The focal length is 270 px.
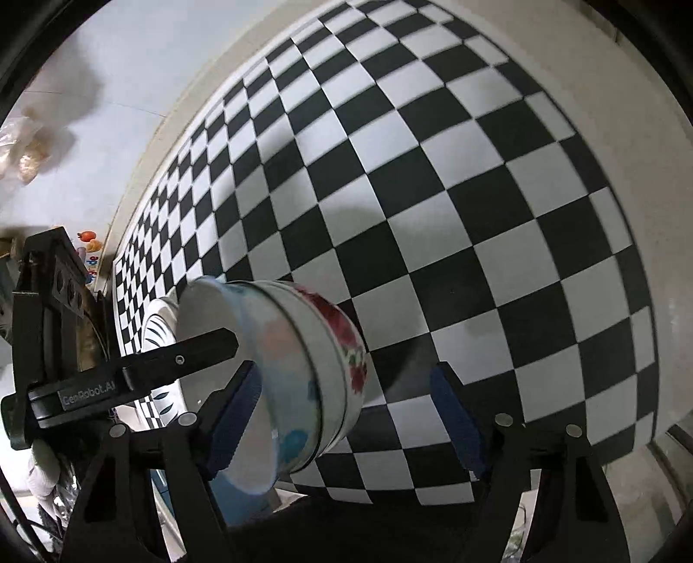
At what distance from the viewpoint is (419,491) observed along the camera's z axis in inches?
5.82

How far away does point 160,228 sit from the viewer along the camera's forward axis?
1.080 feet

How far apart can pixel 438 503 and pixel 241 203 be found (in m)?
0.30

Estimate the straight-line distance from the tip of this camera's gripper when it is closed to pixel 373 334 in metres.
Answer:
0.04

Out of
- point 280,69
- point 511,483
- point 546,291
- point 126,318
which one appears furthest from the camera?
point 126,318

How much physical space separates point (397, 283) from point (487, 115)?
12.1 cm

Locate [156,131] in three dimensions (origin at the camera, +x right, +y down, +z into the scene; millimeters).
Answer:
(-303, -263, 287)

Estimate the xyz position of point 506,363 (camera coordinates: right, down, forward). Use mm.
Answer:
(89, 38, 124)

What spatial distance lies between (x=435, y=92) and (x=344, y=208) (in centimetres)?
10.4

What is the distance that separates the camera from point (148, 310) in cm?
27.0

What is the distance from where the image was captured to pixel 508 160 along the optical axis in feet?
0.38

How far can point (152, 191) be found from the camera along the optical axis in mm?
359

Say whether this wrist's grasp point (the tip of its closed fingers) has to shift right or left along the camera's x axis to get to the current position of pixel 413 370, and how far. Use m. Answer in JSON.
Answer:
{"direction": "right", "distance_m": 0.040}

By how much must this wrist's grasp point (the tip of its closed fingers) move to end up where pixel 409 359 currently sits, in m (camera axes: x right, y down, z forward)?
(0.037, 0.002, 0.023)

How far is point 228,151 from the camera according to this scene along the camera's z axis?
235 mm

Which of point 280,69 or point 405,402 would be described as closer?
point 405,402

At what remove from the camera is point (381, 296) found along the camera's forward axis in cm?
16.0

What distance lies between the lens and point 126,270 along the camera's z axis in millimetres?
449

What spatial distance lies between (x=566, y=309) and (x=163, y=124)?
0.52m

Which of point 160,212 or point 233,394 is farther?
point 160,212

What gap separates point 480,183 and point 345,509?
26.5 centimetres

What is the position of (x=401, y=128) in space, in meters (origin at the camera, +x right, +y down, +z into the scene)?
(0.036, -0.107, 0.145)

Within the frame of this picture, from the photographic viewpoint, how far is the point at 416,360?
0.15 metres

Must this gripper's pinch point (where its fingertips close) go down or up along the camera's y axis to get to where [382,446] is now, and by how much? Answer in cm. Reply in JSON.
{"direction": "down", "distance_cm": 6.9}

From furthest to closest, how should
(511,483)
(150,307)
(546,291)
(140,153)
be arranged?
(140,153) → (150,307) → (546,291) → (511,483)

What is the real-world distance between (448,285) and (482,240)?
0.03m

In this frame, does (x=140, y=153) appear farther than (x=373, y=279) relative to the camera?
Yes
